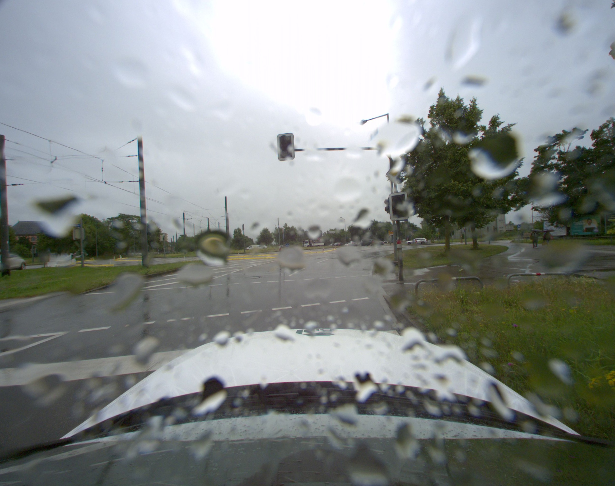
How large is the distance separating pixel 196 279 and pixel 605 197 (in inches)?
1936

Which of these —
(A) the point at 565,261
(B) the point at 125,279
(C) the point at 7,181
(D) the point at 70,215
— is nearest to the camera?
(B) the point at 125,279

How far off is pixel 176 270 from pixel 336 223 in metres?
35.4

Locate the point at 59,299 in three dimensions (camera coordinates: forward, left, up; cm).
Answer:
(667, 730, -165)

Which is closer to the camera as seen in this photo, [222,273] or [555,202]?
[222,273]

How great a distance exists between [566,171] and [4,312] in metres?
56.6

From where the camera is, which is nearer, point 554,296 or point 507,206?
point 554,296

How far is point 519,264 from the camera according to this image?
33.7ft

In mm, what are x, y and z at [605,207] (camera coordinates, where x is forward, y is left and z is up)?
(32090, -41004, 4646)

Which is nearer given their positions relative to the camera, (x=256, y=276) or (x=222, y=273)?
(x=256, y=276)

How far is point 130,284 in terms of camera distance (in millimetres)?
9242

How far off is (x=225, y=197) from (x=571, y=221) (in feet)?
164

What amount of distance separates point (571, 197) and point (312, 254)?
37.7 m

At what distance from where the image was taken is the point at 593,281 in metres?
5.07

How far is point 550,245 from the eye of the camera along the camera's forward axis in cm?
2162

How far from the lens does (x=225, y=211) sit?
34.9 m

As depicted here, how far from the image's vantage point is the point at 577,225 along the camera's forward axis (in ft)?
110

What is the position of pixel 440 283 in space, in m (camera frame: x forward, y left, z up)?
(5.45, -3.05, -0.99)

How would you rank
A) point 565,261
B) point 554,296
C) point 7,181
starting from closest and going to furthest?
1. point 554,296
2. point 565,261
3. point 7,181

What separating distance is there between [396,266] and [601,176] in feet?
131

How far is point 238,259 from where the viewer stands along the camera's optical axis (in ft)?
71.6

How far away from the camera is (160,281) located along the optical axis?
9.31 m

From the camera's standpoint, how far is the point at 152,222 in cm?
7380
